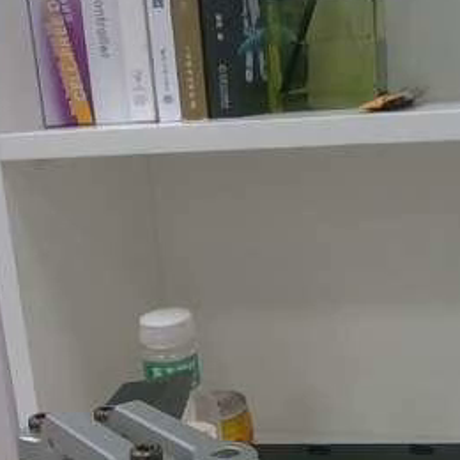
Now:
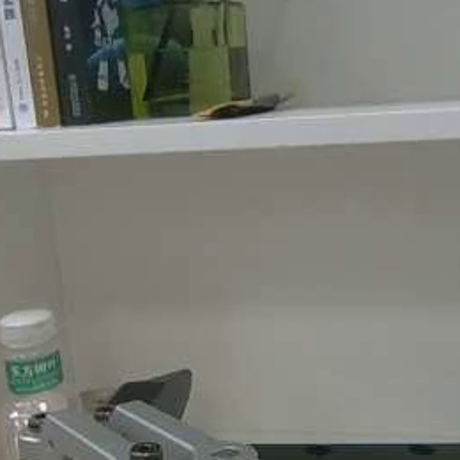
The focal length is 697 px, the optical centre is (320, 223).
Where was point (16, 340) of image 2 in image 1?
[158, 340]
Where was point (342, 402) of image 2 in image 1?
[453, 405]
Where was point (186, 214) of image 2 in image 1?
[296, 212]
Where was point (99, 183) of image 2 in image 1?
[206, 179]
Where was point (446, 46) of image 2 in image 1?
out of view
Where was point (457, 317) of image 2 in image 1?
out of view
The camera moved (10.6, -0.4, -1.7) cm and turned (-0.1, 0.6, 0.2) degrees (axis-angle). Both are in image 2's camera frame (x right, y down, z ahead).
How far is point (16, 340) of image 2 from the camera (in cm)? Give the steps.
Same point in image 1: (158, 340)
Lens distortion: small
With the camera's turn undone = (158, 340) rotated by (0.1, -0.6, -0.2) degrees = (151, 340)
Parallax in x = 151 − 16 = 135 px
Pixels from centre = 151 − 320 = -169 px
Depth = (focal length × move right − pixels from centre × move ahead) ÷ parallax = (697 × 10.6 − (-169) × (-1.7)) ÷ 135 = (7388.2 − 287.3) ÷ 135 = 7100.9 ÷ 135 = 52.6 cm
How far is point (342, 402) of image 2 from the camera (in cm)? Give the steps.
Same point in image 1: (453, 405)
Lens distortion: small
With the camera's turn undone = (453, 405) rotated by (0.1, -0.6, -0.2) degrees = (446, 403)
Parallax in x = 446 − 342 = 104 px
Pixels from centre = 446 − 320 = 126 px
Depth = (focal length × move right − pixels from centre × move ahead) ÷ parallax = (697 × 10.6 − 126 × (-1.7)) ÷ 104 = (7388.2 − (-214.2)) ÷ 104 = 7602.4 ÷ 104 = 73.1 cm
